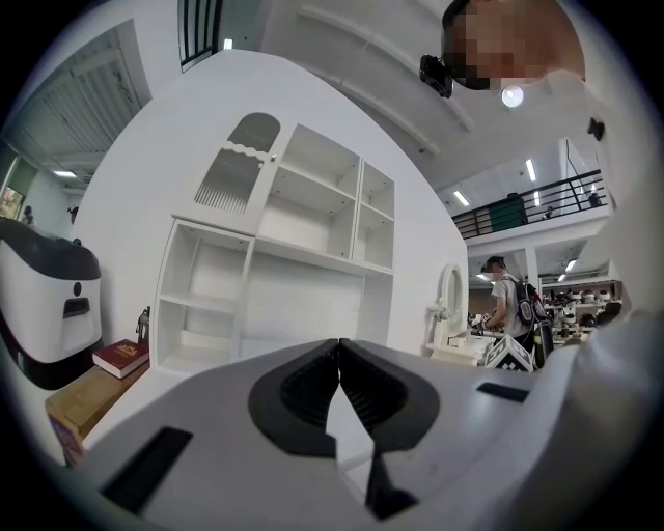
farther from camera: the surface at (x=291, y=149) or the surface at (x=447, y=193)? surface at (x=447, y=193)
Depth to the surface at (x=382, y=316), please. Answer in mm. 821
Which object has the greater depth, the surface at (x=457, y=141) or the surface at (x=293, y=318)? surface at (x=457, y=141)
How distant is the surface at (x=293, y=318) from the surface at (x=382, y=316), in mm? 486
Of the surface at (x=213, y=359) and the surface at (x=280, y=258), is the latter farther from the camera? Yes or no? Yes
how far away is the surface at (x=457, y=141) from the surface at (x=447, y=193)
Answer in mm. 1729
